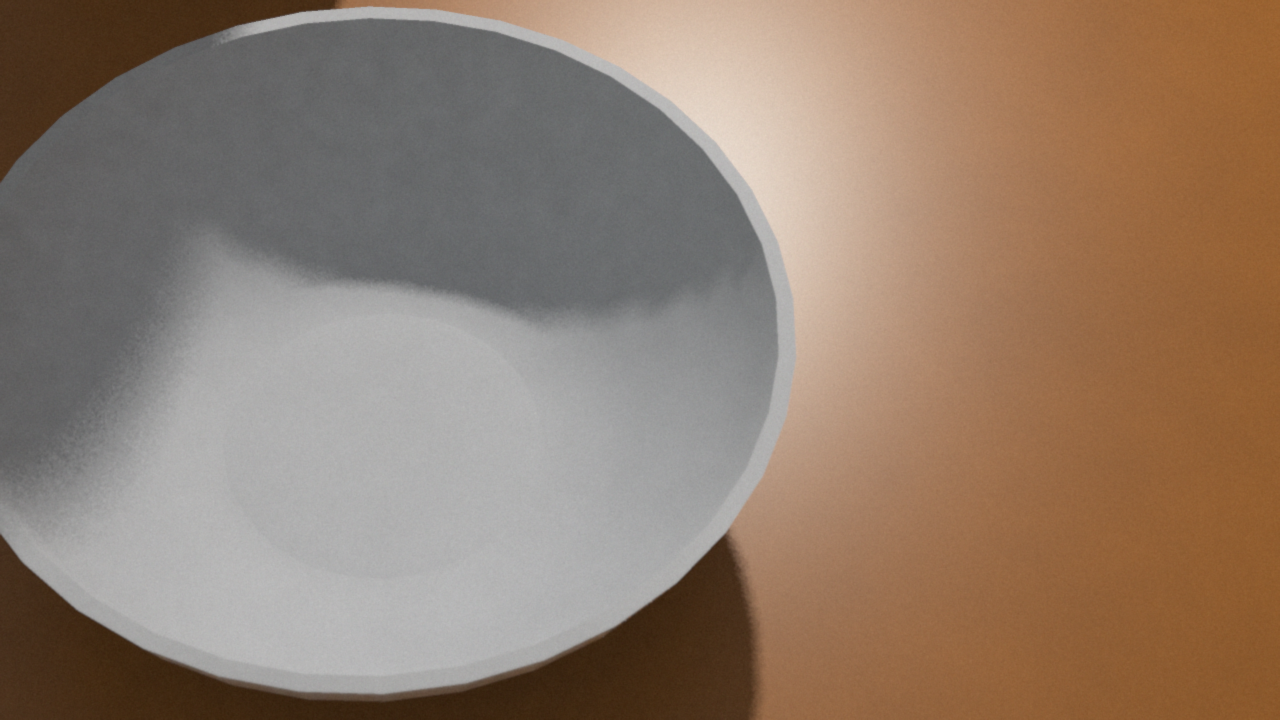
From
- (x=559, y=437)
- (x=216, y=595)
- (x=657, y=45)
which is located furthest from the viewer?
(x=657, y=45)

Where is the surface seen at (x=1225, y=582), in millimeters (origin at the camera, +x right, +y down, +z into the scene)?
(108, 41, 396)

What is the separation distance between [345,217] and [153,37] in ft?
0.241

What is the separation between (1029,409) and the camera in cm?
41.6

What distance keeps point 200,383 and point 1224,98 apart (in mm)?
227

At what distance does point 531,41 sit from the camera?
15.91 inches

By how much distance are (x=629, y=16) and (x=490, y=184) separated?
0.237 ft

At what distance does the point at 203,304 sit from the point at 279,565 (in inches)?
2.24

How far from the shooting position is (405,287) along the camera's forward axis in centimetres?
41.8

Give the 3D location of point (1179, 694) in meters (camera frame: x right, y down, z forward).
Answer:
(0.096, 0.059, 0.382)

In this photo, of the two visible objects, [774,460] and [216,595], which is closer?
[216,595]

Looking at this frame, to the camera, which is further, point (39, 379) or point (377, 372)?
point (377, 372)

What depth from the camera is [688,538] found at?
1.165ft

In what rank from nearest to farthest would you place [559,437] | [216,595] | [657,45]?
[216,595], [559,437], [657,45]

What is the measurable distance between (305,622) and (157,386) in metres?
0.057

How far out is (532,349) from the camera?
41.1cm

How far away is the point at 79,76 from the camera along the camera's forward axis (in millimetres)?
450

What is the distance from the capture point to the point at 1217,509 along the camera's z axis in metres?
0.405

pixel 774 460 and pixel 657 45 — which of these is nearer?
pixel 774 460

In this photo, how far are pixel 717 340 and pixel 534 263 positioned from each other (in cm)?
4.7

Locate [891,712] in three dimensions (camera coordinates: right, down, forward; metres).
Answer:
(0.044, 0.062, 0.377)

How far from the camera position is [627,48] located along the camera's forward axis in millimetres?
465

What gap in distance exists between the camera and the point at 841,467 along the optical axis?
0.406m
